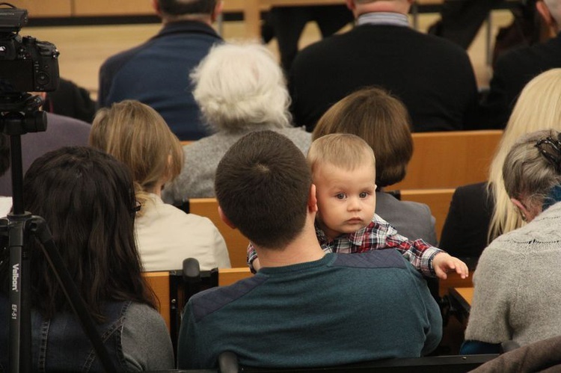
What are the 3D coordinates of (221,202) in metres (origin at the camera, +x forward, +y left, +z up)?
(3.49, 0.12, -0.03)

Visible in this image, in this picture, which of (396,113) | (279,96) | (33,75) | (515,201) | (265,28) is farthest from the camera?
(265,28)

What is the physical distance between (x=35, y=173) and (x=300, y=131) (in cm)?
266

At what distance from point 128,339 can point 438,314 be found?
64cm

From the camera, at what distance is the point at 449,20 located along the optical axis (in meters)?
13.0

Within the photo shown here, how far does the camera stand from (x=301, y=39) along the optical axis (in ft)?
52.0

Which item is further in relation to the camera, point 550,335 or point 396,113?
point 396,113

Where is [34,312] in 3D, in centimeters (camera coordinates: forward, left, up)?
(358, 50, -26)

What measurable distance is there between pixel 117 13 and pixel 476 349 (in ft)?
31.0

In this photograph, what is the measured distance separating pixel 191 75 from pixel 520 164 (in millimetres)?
2842

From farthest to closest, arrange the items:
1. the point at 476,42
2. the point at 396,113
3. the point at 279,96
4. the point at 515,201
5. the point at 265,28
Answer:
the point at 476,42, the point at 265,28, the point at 279,96, the point at 396,113, the point at 515,201

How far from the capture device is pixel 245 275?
443 centimetres

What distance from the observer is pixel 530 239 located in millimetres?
3867

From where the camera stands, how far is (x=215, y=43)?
7.90 m

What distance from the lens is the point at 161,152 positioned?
5.25 meters

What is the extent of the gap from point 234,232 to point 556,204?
2.02m

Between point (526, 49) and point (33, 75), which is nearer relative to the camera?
point (33, 75)

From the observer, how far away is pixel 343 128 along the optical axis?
5.26 meters

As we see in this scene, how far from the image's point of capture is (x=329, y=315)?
334 centimetres

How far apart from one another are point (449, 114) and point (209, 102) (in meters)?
1.81

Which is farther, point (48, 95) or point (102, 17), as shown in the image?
point (102, 17)

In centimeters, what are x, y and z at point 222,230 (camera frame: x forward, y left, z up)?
(584, 19, -15)

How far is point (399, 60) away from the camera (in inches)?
304
